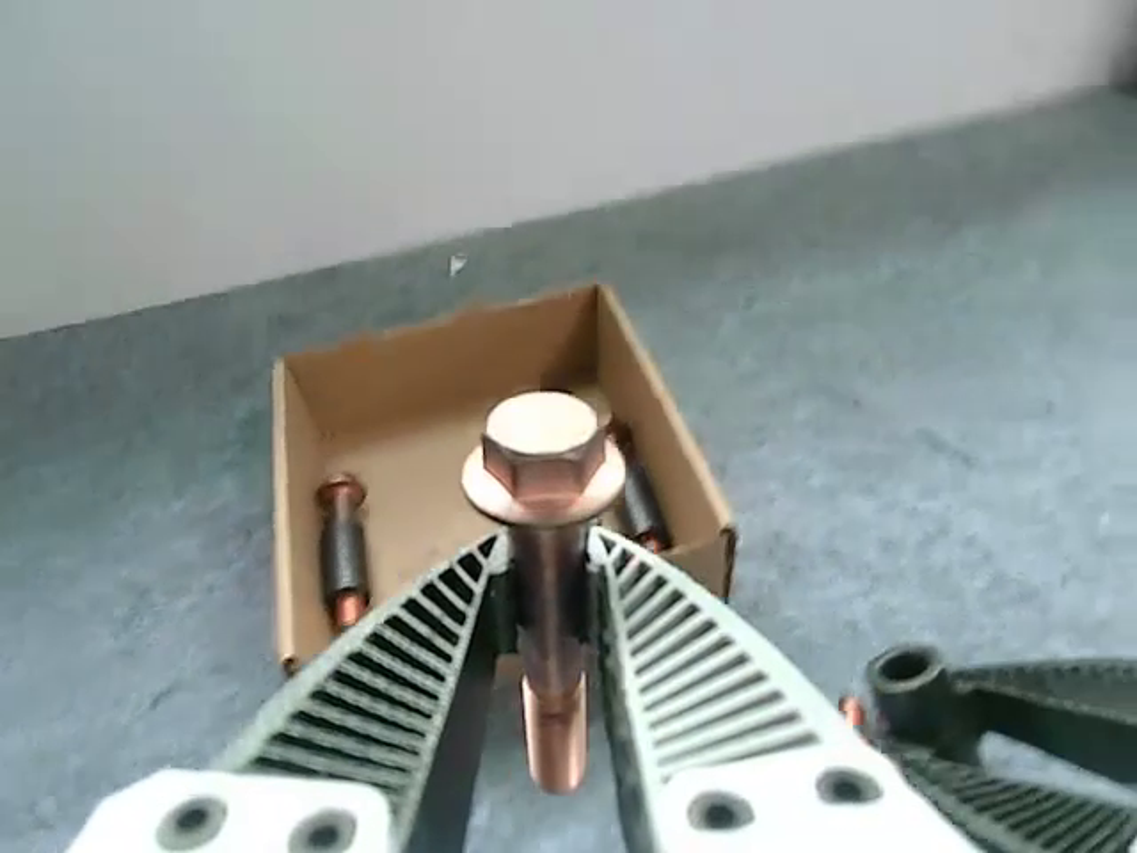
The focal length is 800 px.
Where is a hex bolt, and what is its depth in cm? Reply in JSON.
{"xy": [341, 493], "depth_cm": 33.7}
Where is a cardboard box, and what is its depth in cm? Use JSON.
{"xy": [388, 407], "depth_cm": 37.8}
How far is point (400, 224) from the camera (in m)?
0.478
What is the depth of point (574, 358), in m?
0.391
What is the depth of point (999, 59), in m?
0.516
